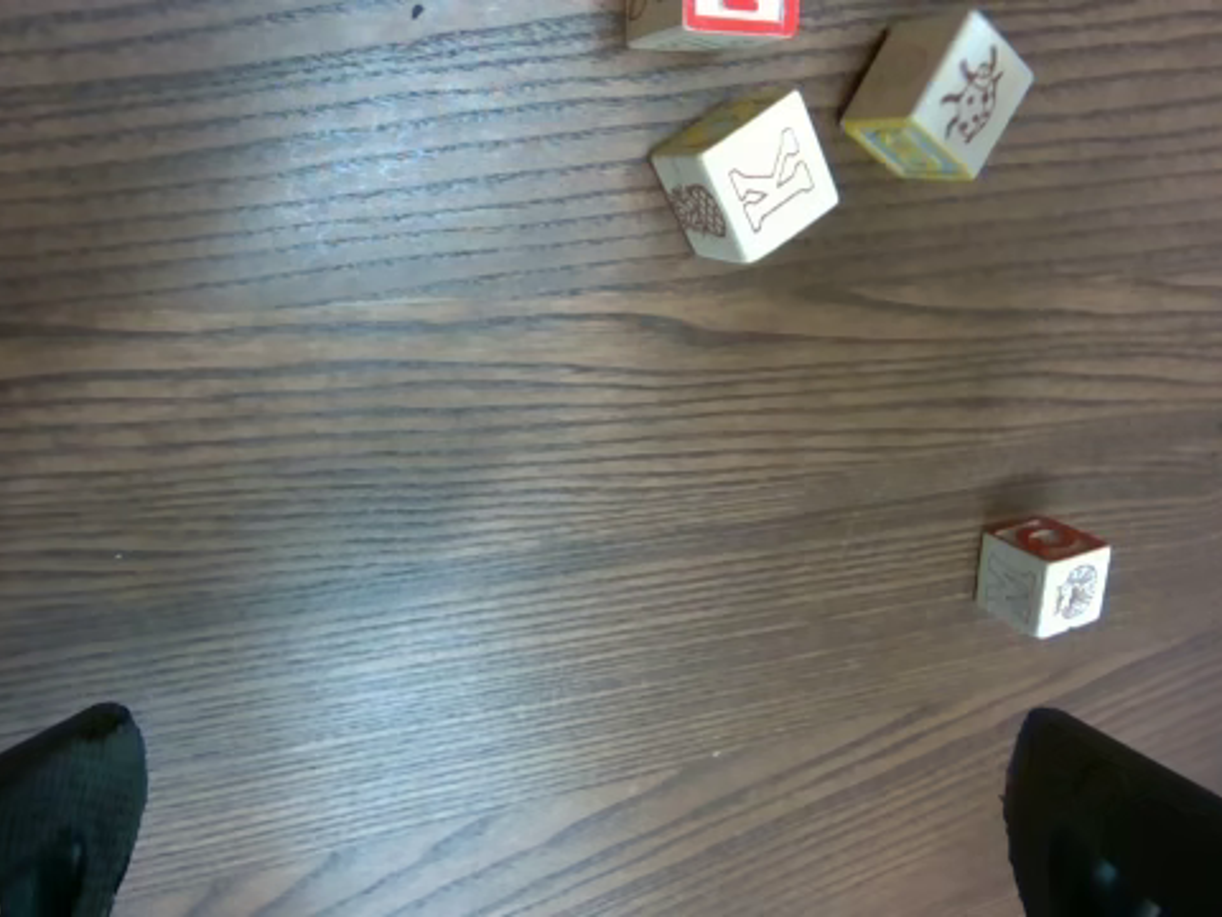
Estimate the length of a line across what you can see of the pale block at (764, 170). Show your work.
Physical size ≈ 3.9 cm
Edges: (675, 215), (819, 143)
Size in pixels = sqrt((819 - 675)^2 + (215 - 143)^2) = 161 px
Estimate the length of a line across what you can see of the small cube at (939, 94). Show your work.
Physical size ≈ 3.9 cm
Edges: (877, 57), (1002, 131)
Size in pixels = sqrt((1002 - 877)^2 + (131 - 57)^2) = 145 px
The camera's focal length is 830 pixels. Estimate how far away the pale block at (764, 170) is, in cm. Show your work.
Distance from the camera = focal length * physical size / size in pixels = 830 * 3.9 / 161 = 20.1 cm
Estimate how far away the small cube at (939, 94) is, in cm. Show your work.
Distance from the camera = focal length * physical size / size in pixels = 830 * 3.9 / 145 = 22.3 cm
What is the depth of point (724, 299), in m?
0.237
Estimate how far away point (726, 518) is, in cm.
26.1
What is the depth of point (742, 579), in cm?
27.1
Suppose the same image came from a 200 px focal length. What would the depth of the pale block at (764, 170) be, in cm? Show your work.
Distance from the camera = focal length * physical size / size in pixels = 200 * 3.9 / 161 = 4.8 cm
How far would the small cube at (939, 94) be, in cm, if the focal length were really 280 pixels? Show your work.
Distance from the camera = focal length * physical size / size in pixels = 280 * 3.9 / 145 = 7.5 cm
